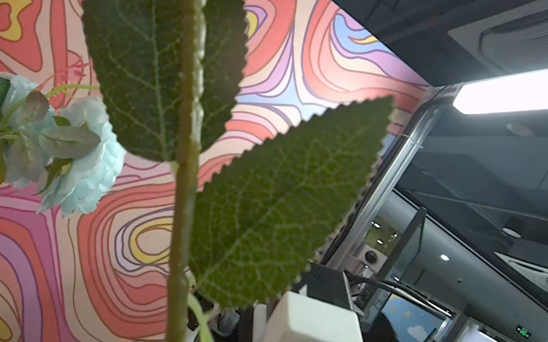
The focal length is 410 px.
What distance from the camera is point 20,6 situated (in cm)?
67.6

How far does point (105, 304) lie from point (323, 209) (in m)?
0.799

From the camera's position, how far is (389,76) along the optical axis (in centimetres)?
93.2

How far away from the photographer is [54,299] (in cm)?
73.4

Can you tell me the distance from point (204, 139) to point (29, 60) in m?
0.775

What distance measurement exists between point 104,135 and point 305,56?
68.3 centimetres

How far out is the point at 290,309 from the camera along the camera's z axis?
172mm

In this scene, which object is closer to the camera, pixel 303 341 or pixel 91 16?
pixel 91 16

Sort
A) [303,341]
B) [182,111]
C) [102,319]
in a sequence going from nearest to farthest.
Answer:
[182,111] → [303,341] → [102,319]

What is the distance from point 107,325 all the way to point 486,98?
2.595 ft

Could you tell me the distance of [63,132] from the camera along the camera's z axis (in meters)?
0.232

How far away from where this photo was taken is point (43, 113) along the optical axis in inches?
9.16

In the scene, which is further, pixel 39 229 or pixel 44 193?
pixel 39 229

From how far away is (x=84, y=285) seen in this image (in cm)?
75.1

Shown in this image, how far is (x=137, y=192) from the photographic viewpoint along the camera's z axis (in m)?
0.771

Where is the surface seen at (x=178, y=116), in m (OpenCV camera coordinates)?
(-0.021, -0.011, 0.085)

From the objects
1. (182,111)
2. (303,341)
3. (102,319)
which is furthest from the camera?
(102,319)

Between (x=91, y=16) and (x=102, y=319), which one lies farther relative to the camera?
(x=102, y=319)

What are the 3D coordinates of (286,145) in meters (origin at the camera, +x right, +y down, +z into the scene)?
(0.002, -0.005, 0.091)

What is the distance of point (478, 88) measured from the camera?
0.817 m

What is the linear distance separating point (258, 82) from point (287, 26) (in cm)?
12.2

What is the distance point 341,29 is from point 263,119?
0.783 feet

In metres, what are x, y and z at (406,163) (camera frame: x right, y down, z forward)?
(0.255, -0.018, 0.931)
